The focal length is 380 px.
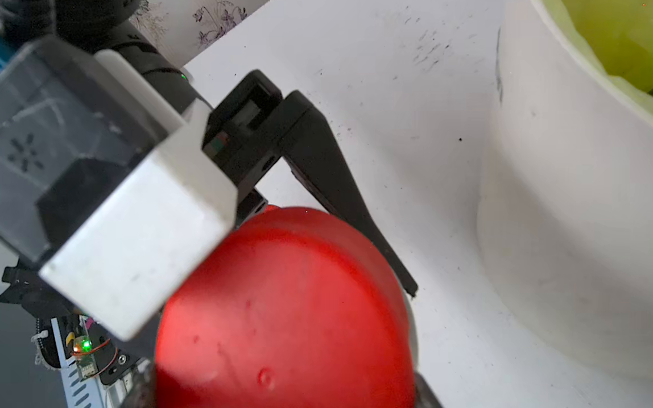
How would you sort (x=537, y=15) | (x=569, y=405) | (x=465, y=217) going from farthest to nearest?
(x=465, y=217) > (x=569, y=405) > (x=537, y=15)

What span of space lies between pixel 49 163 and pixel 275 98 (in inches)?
3.73

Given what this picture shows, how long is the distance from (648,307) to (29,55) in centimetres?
23.5

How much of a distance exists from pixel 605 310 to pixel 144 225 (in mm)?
243

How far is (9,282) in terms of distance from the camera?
0.32m

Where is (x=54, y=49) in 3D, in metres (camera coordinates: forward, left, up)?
(0.061, 0.048, 0.025)

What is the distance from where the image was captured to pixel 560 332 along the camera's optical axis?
0.31 metres

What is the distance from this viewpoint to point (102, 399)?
42.0 centimetres

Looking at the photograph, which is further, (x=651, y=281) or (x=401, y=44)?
(x=401, y=44)

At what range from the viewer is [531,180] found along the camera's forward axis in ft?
0.66

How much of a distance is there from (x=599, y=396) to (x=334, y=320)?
36.9 centimetres

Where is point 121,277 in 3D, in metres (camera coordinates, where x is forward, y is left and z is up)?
(0.069, 0.038, -0.013)

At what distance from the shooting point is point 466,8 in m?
0.53

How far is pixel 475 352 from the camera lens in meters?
0.38

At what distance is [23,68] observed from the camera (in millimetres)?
59

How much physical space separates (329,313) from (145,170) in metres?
0.04

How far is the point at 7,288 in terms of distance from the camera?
0.32 meters

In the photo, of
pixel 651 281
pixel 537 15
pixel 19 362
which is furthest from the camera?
pixel 19 362

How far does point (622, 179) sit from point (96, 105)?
0.523 ft

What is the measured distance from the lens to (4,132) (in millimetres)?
60

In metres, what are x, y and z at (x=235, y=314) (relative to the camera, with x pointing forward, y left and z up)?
(0.079, 0.019, -0.021)

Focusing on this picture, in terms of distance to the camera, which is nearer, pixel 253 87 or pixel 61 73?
pixel 61 73

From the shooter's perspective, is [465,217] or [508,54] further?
[465,217]
